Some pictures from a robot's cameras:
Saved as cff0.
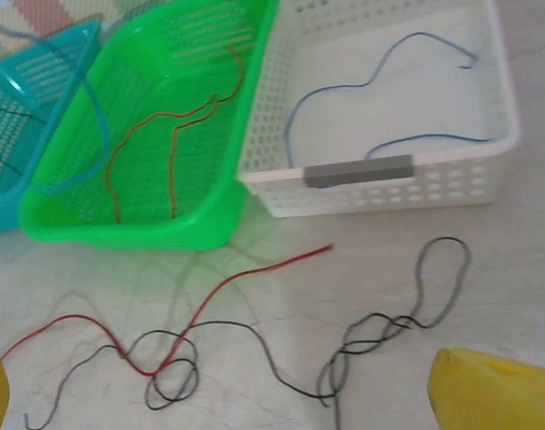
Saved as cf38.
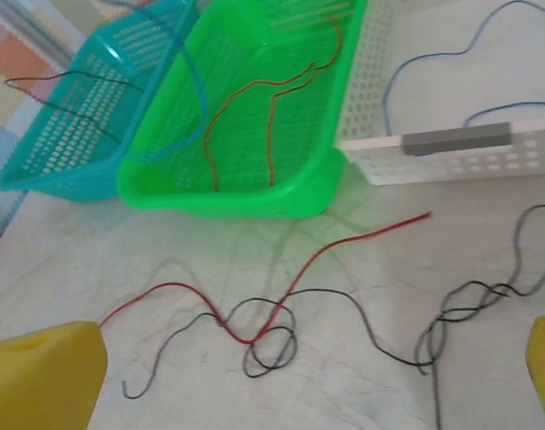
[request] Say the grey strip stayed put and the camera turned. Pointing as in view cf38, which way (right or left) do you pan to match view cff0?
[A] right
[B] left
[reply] [A] right
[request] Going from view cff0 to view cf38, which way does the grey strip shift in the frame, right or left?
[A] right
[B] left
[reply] [A] right
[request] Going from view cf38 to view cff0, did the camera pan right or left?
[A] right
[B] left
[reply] [A] right
